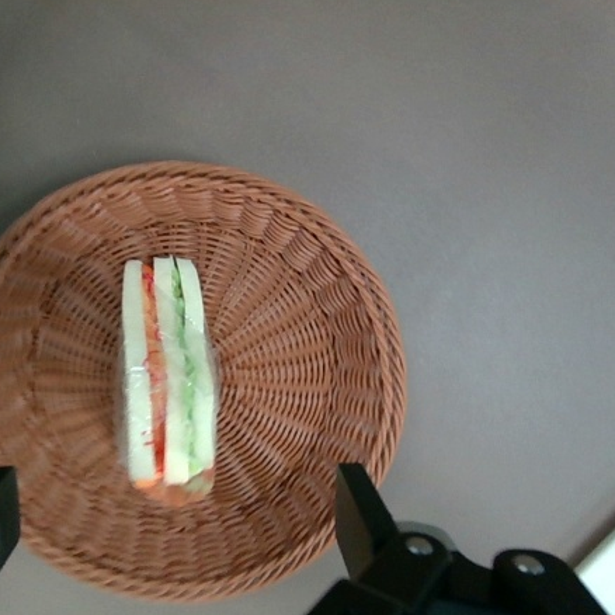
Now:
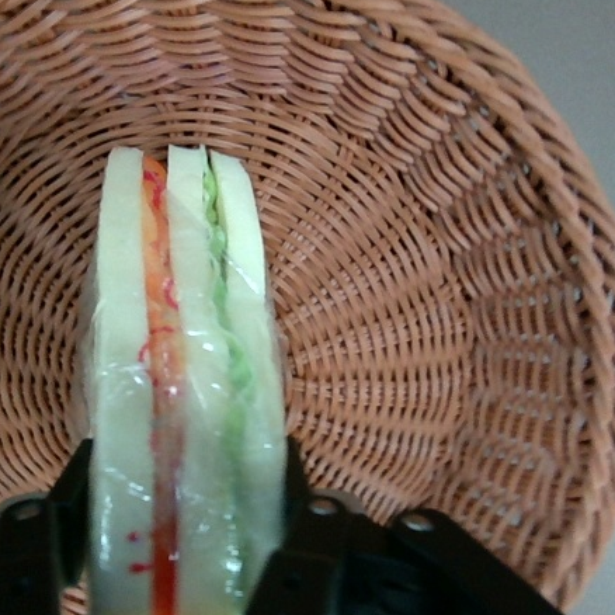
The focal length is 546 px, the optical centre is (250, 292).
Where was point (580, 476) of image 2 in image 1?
[382, 399]
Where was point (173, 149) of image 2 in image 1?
[156, 260]
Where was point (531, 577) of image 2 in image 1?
[367, 454]
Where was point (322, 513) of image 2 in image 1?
on the gripper
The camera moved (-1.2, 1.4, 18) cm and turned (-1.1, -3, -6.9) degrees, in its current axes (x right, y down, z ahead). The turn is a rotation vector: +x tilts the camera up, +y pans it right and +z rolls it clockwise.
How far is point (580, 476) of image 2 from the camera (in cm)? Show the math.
Same point in image 1: (382, 399)
Lens distortion: small
Without the rotation = (382, 399) rotated by (1.1, 3, 6.9) degrees = (399, 406)
Parallax in x = 399 − 580 = -181 px
Pixels from centre = 399 − 250 = 149 px
Depth = (focal length × move right − pixels from centre × move ahead) ÷ parallax = (546 × (-1.2) − 149 × 18) ÷ (-181) = (-655.2 − 2682) ÷ (-181) = -3337.2 ÷ (-181) = 18.4 cm
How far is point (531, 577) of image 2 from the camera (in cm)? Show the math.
Same point in image 1: (367, 454)
Lens distortion: small
Without the rotation = (367, 454) rotated by (1.1, 3, 6.9) degrees = (377, 459)
Parallax in x = 377 − 531 = -154 px
Pixels from centre = 377 − 250 = 127 px
Depth = (focal length × move right − pixels from centre × move ahead) ÷ parallax = (546 × (-1.2) − 127 × 18) ÷ (-154) = (-655.2 − 2286) ÷ (-154) = -2941.2 ÷ (-154) = 19.1 cm
